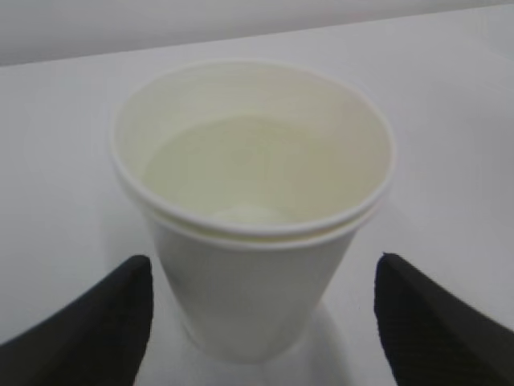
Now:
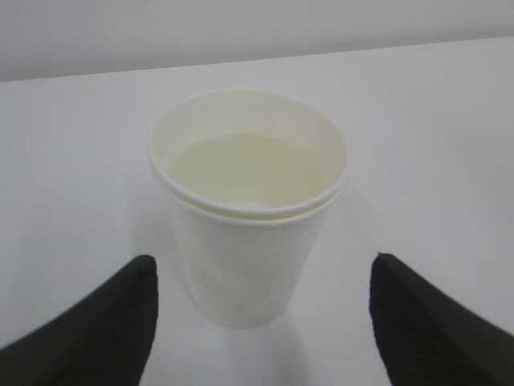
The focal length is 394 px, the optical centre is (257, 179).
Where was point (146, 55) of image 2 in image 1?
[114, 37]
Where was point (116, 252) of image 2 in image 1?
[84, 278]
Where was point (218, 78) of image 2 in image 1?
[198, 60]
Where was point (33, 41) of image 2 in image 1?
out of view
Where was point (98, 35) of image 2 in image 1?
[56, 17]
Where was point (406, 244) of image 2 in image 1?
[432, 244]
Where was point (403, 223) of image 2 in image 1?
[425, 218]
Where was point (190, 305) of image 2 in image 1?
[180, 340]
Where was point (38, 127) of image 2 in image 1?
out of view
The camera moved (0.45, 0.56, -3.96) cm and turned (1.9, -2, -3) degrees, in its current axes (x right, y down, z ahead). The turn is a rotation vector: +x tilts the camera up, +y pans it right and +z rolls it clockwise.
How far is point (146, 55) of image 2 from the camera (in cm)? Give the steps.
Match in image 1: (114, 37)
Lens distortion: small
With the camera's turn undone = (114, 37) rotated by (-1.9, 2, 3) degrees = (138, 46)
Parallax in y = 46 - 55 = -9 px, too small to triangulate
Depth ≈ 39.0 cm
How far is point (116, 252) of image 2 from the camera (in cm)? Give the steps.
Match in image 1: (84, 278)
Lens distortion: small
With the camera's turn undone = (84, 278) rotated by (-1.9, 2, 3) degrees = (94, 282)
Parallax in y = 282 - 252 = 30 px
Pixels from centre = 282 - 179 = 103 px
Depth = (focal length · move down - pixels from centre · move ahead) / parallax = (394 · 0.56 - 103 · (-3.96)) / 30 = (220.64 - (-407.88)) / 30 = 628.52 / 30 = 21.0 cm
